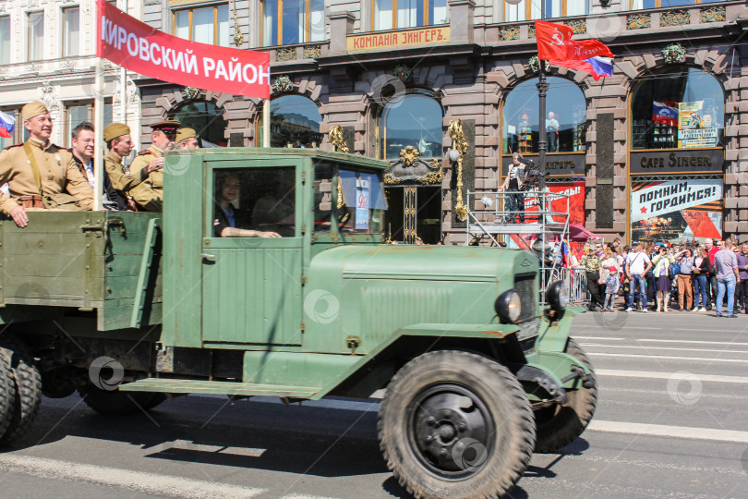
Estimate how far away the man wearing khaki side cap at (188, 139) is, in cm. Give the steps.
Edges: (174, 147), (199, 147)
True size ≈ 24.8 cm
Size in pixels = 199 − 174 = 25 px
Focal length ≈ 780 px
Distance = focal length × true size ÷ size in pixels = 780 × 24.8 ÷ 25 = 773.8 cm
